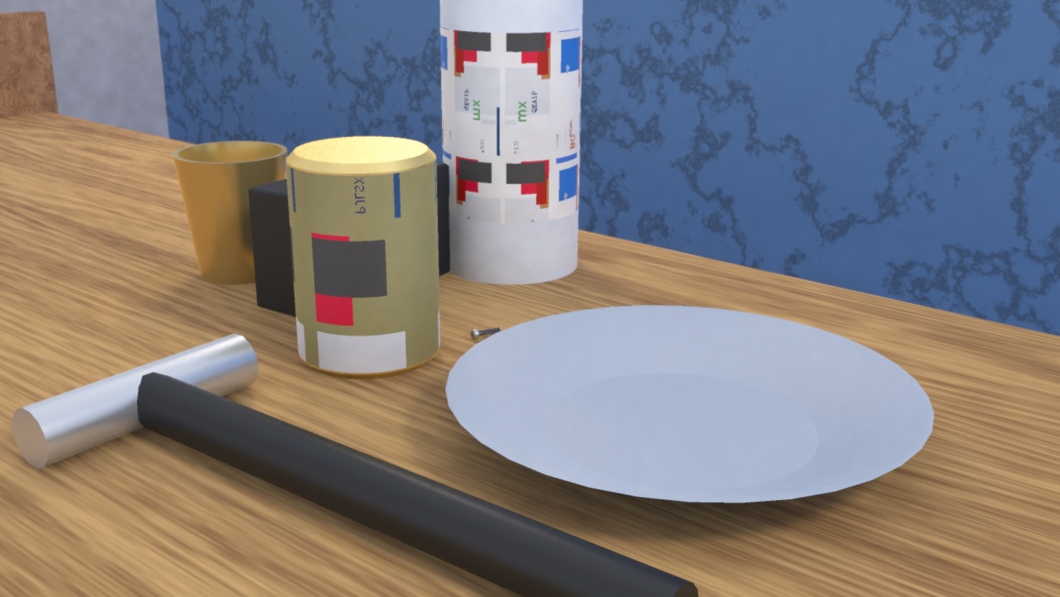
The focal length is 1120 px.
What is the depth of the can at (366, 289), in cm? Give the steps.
Actual size ≈ 12.3 cm
Opposite edges: (359, 136), (371, 378)
Size in pixels = sqrt((371 - 359)^2 + (378 - 136)^2) = 242 px
Distance = focal length * actual size / size in pixels = 1120 * 12.3 / 242 = 56.9 cm
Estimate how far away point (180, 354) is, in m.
0.52
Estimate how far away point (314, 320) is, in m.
0.56
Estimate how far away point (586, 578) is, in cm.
35.7
